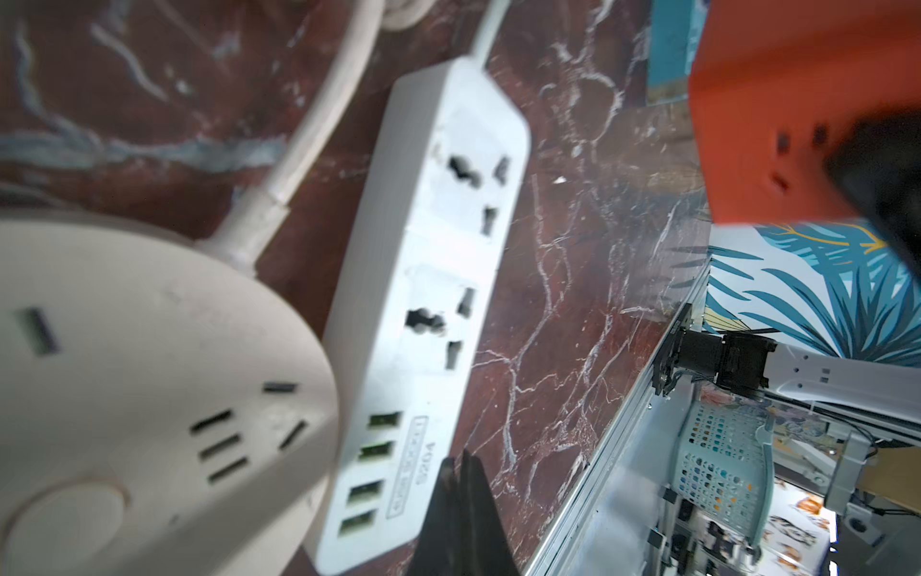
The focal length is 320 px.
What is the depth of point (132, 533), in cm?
6.4
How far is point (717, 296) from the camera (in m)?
0.790
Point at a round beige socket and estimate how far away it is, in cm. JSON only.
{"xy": [125, 373], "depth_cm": 5.9}
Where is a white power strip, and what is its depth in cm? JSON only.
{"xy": [438, 279], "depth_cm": 11.0}
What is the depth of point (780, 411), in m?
0.813
